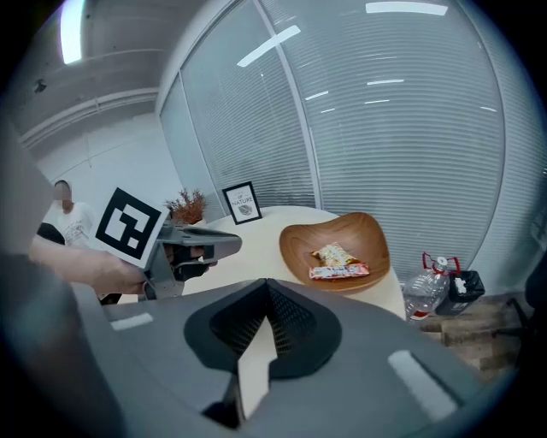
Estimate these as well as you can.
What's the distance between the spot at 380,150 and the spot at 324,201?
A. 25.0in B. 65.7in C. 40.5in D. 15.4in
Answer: D
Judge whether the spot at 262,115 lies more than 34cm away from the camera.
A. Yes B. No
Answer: A
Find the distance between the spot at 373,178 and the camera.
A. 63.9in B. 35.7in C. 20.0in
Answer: C
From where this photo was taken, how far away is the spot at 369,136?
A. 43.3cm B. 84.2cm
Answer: A
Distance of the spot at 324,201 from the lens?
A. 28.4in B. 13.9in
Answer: A
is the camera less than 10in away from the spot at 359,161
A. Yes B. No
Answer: B
